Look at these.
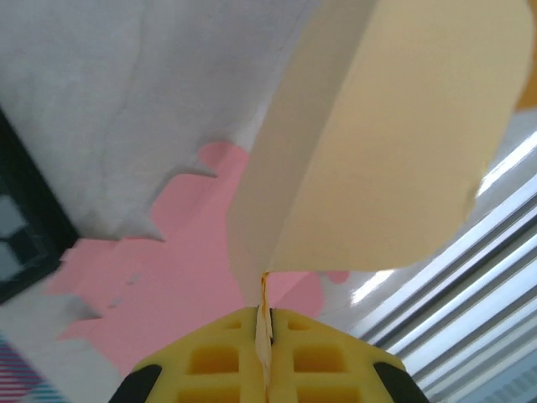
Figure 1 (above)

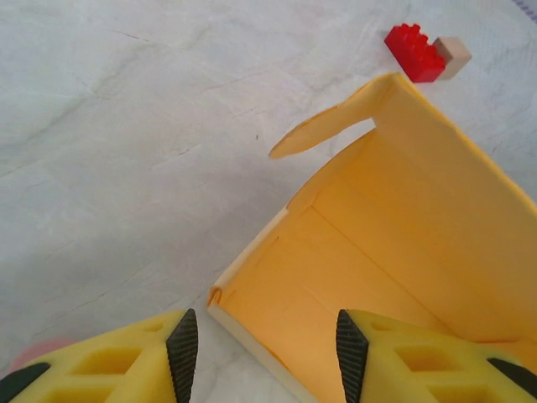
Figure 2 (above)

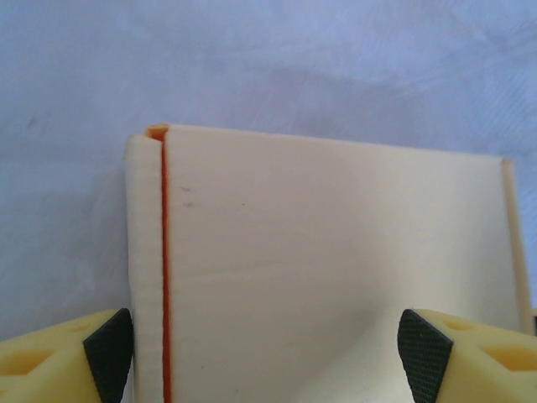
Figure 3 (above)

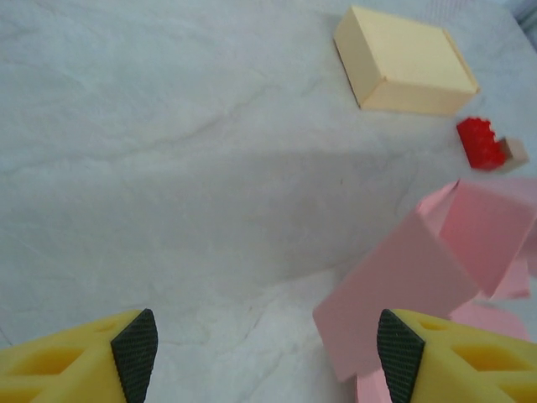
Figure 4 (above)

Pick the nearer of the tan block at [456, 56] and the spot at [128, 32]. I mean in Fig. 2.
spot at [128, 32]
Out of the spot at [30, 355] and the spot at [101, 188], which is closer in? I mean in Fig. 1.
spot at [101, 188]
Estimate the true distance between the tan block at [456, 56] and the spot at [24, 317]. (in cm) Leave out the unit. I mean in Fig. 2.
40.4
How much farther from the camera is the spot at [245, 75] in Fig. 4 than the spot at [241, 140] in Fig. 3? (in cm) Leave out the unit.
21.8
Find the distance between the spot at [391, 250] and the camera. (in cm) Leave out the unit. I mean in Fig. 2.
20.7
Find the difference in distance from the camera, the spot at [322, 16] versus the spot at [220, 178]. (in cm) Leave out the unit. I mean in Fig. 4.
14.4
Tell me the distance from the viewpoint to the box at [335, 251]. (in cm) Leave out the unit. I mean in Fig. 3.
10.4
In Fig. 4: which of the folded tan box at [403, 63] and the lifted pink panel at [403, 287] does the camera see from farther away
folded tan box
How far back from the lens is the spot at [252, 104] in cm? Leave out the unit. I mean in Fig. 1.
33.7
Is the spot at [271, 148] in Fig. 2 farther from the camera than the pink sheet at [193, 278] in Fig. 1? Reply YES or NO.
NO
